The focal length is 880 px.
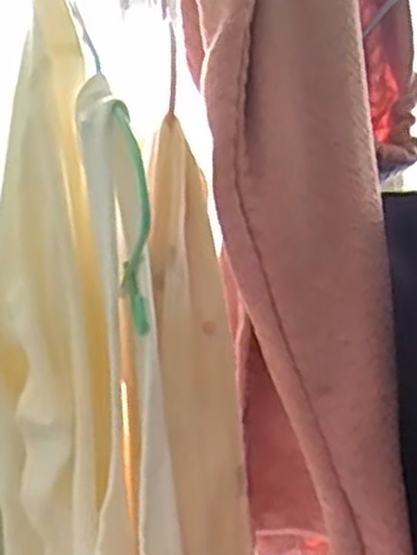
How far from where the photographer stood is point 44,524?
1.275 feet

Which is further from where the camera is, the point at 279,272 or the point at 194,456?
the point at 279,272

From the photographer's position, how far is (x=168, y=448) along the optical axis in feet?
1.194

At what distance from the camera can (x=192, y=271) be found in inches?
14.75

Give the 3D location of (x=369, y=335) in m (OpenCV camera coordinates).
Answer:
(0.080, 0.029, 0.430)

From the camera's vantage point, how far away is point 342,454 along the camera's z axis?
1.401 feet

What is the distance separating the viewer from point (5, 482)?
400mm

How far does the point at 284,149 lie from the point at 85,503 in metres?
0.190

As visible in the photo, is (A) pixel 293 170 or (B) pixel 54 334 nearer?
(B) pixel 54 334

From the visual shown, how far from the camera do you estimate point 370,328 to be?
0.430 metres

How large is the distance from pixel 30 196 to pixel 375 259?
17.2 cm

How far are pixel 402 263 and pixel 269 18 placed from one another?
144 mm

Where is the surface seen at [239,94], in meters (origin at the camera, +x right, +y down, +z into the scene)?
(0.015, -0.088, 0.424)

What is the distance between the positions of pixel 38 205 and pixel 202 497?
142 mm

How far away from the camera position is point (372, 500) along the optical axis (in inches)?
16.77

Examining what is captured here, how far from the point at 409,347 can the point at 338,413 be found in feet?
0.199

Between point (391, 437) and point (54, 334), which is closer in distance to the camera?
point (54, 334)

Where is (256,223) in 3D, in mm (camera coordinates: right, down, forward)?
(23, -26, 426)

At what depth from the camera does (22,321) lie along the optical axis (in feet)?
1.228

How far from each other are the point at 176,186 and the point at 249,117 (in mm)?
84

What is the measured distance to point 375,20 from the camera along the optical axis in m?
0.491
